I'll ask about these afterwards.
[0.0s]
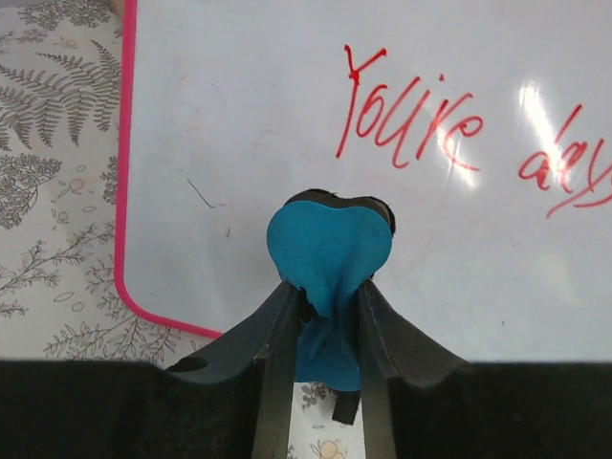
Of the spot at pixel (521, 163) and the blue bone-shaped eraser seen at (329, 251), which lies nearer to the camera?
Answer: The blue bone-shaped eraser seen at (329, 251)
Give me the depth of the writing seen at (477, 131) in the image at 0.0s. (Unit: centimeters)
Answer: ~17.6 cm
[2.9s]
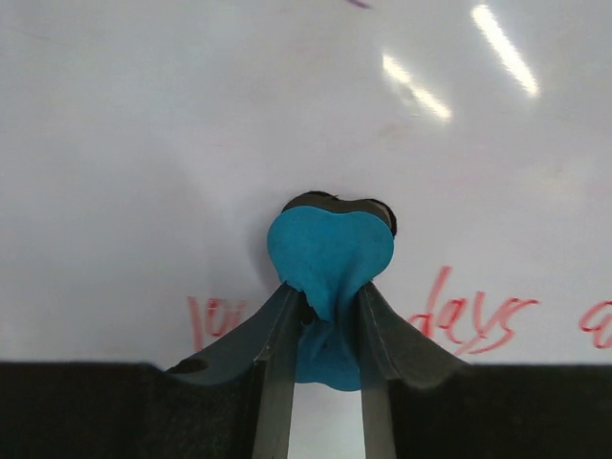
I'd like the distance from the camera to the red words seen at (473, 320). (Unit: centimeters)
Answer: ~15.8 cm
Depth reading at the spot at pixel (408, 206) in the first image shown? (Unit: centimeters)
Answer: ~19.4 cm
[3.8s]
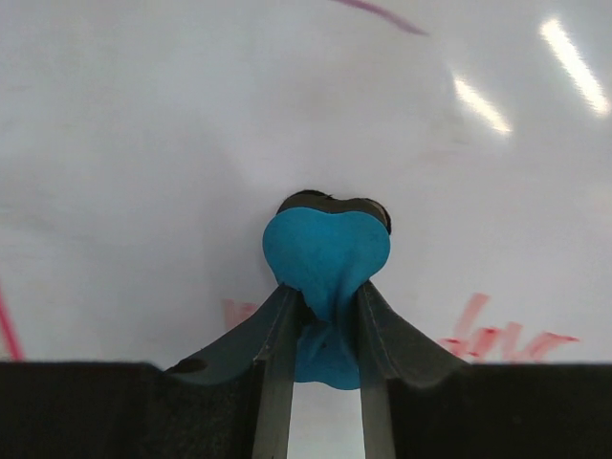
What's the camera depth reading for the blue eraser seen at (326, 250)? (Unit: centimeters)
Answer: ~12.2 cm
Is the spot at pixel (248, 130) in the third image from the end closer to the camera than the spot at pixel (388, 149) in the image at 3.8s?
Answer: Nope
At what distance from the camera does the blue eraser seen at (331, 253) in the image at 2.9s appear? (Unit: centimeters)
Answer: ~12.2 cm
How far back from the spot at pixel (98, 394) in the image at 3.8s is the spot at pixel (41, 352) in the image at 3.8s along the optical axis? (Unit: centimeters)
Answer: ~14.1 cm
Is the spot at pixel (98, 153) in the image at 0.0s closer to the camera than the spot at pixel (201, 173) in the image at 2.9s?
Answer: Nope
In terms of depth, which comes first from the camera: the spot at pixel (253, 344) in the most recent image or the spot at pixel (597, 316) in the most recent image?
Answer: The spot at pixel (253, 344) in the most recent image
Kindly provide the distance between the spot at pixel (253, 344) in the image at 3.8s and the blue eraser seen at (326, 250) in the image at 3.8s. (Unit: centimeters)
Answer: ~4.2 cm
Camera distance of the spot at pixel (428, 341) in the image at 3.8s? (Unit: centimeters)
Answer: ~8.7 cm
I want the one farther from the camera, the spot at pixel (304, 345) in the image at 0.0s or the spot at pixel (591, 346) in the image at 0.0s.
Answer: The spot at pixel (591, 346) in the image at 0.0s
